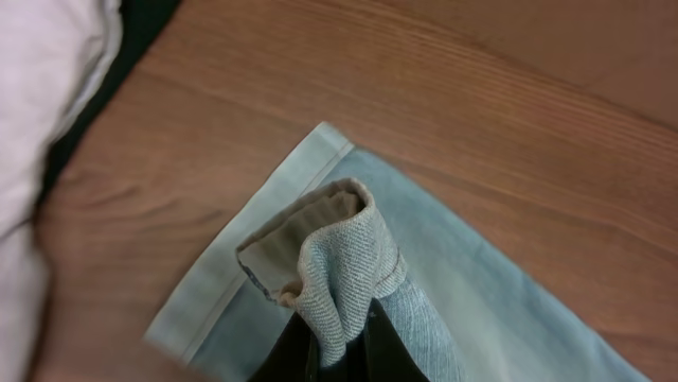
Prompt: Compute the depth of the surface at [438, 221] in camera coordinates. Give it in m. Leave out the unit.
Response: 0.31

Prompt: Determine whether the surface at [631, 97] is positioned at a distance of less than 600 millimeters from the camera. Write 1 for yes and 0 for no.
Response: 1

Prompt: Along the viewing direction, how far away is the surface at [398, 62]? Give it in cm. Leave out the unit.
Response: 34

